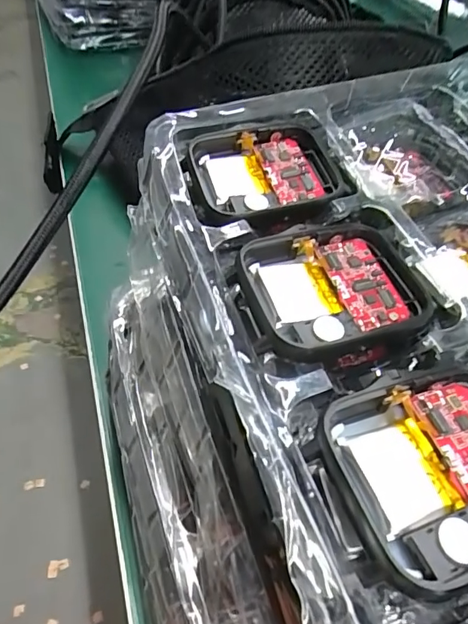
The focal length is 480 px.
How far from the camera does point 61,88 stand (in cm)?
58.0

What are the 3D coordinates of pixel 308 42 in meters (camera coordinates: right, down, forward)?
(0.041, -0.149, 0.263)

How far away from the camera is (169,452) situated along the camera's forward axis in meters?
0.14

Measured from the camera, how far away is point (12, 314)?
3.749 feet

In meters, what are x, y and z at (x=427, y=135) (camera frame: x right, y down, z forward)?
(0.068, -0.063, 0.168)

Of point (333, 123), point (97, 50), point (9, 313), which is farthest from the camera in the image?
point (9, 313)

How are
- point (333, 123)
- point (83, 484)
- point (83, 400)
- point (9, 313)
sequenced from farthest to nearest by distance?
point (9, 313), point (83, 400), point (83, 484), point (333, 123)

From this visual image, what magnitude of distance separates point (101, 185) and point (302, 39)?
0.548 feet

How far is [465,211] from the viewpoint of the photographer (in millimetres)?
150

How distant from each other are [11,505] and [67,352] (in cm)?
34.1

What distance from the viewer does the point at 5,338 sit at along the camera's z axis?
1.10m

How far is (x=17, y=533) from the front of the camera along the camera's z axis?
85.9 cm

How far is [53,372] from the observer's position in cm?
105.1

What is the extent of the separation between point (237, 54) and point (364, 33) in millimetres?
73

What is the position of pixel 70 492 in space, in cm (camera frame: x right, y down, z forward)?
(-30.9, 34.1, 89.9)

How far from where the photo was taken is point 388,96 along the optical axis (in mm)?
177

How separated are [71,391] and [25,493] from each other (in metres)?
0.22

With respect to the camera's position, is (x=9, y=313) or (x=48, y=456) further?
(x=9, y=313)

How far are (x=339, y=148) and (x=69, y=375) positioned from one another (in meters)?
0.98

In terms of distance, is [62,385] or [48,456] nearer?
[48,456]

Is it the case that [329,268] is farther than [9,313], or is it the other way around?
[9,313]

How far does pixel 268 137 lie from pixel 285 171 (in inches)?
0.62

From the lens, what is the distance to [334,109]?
17.0 centimetres
